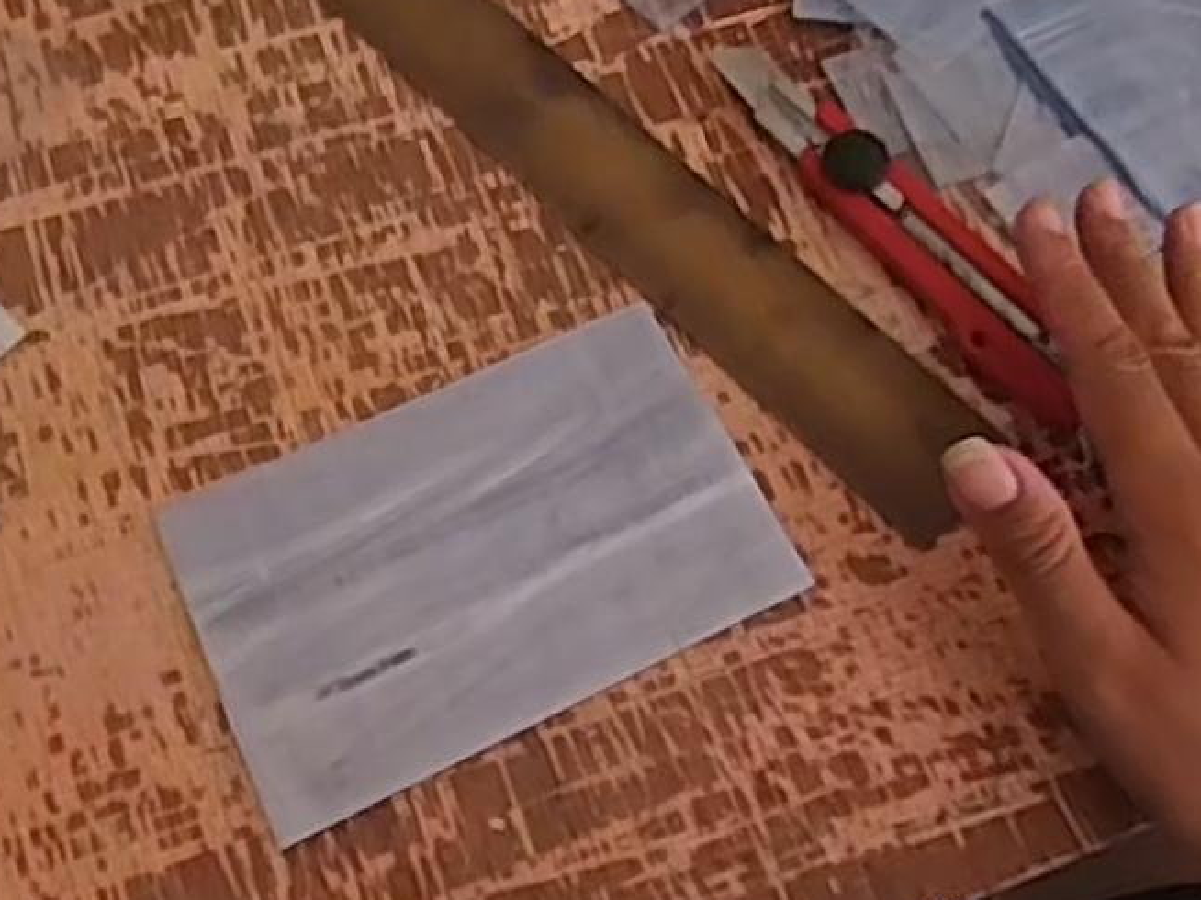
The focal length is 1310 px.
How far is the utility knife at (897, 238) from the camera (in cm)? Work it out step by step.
Opposite edges: (743, 45), (1078, 428)
Actual size across the line of sight ~ 17.3 cm
Size in pixels = sqrt((1078 - 743)**2 + (428 - 45)**2) = 509 px
Depth = focal length * actual size / size in pixels = 1310 * 17.3 / 509 = 44.5 cm
